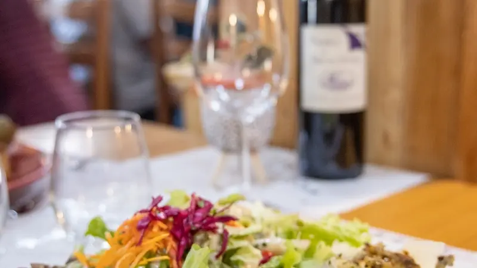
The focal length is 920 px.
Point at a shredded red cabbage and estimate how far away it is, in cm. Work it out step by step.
Pixel: (186, 222)
Edge pixels: (139, 212), (235, 220)
Apparent span = sqrt((235 - 139)**2 + (220 - 212)**2) = 96 px
Physical span ~ 6.3 cm
Depth = focal length * physical span / apparent span = 920 * 6.3 / 96 = 60.4 cm
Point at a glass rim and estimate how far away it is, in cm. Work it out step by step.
Pixel: (96, 114)
Edge pixels: (55, 121), (140, 117)
Apparent span = sqrt((140 - 55)**2 + (121 - 117)**2) = 85 px
Physical span ~ 7.0 cm
Depth = focal length * physical span / apparent span = 920 * 7.0 / 85 = 75.8 cm
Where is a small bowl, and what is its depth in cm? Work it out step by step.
Pixel: (27, 178)
Edge pixels: (27, 146), (27, 211)
Apparent span = 211 - 146 = 65 px
Physical span ~ 5.9 cm
Depth = focal length * physical span / apparent span = 920 * 5.9 / 65 = 83.5 cm
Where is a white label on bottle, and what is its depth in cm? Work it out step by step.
Pixel: (334, 68)
Edge pixels: (333, 112), (334, 24)
Apparent span = sqrt((334 - 333)**2 + (112 - 24)**2) = 88 px
Physical span ~ 8.3 cm
Depth = focal length * physical span / apparent span = 920 * 8.3 / 88 = 86.8 cm
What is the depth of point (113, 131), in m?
0.723
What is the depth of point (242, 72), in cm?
84.7
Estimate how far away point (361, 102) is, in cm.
88.1
